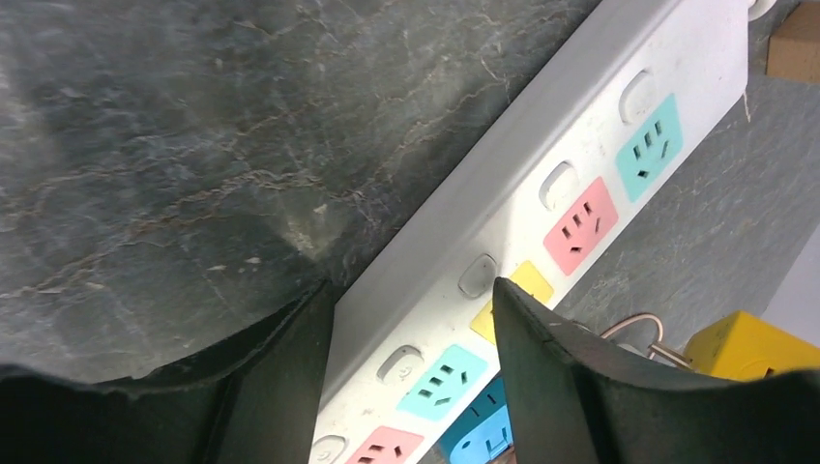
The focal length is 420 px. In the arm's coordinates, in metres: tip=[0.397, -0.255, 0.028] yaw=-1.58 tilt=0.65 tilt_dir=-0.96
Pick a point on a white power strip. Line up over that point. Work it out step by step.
White power strip: at (639, 86)
Spot straight below the gripper: (411, 285)
Error right in the image ≈ 0.080 m
Error up in the image ≈ 0.063 m
Image right, in the arm's axes = (cos(yaw), sin(yaw)) = (cos(-1.58), sin(-1.58)) = (-0.009, -1.000)
Image up, in the arm's axes = (-sin(yaw), cos(yaw)) = (1.000, -0.009)
Move = error right · image right + error up · image up = 0.080 · (-0.009, -1.000) + 0.063 · (1.000, -0.009) = (0.062, -0.081) m
Goal = tip + move = (0.397, -0.255) + (0.062, -0.081) = (0.459, -0.336) m
Length of the move = √(0.062² + (-0.081)²) = 0.102 m
Already lined up (within 0.02 m)? 0.102 ≥ 0.02, so no
